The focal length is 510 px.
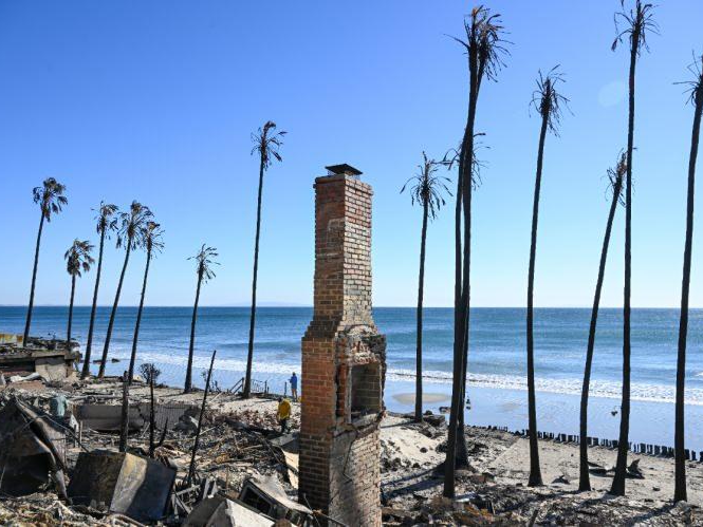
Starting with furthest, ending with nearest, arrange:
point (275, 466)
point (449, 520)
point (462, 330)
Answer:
1. point (462, 330)
2. point (275, 466)
3. point (449, 520)

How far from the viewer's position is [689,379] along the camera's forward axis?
44.2 m

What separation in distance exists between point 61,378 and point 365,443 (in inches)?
1075

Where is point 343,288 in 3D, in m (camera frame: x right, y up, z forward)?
(-0.13, -0.39, 7.82)

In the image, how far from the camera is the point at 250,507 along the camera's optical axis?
6.69 m

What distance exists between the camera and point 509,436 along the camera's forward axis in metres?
22.2

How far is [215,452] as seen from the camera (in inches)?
519

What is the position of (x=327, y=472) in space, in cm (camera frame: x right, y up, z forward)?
(-36, -316, 767)

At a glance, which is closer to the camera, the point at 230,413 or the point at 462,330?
the point at 462,330

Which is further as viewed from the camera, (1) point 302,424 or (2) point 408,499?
(2) point 408,499

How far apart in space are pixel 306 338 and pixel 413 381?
130 feet

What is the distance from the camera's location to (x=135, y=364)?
177 feet

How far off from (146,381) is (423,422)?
68.7 feet

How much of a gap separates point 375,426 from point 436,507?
375 cm

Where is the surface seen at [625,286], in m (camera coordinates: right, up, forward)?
(8.13, -0.70, 14.82)

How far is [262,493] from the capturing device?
707 cm

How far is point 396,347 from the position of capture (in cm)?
7432

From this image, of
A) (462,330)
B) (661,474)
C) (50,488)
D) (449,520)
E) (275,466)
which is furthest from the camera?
(661,474)

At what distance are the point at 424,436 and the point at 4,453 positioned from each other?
622 inches

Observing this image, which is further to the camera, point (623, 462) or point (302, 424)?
point (623, 462)

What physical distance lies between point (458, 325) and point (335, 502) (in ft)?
24.8

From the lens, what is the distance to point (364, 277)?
27.3 ft

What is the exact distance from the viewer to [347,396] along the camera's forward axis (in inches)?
309
